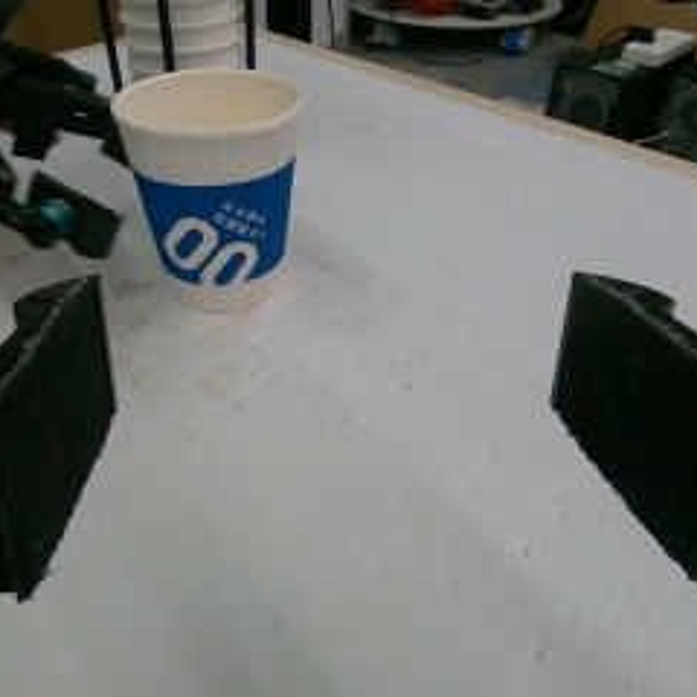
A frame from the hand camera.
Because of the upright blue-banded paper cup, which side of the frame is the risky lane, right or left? left
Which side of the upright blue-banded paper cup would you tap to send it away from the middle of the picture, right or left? right
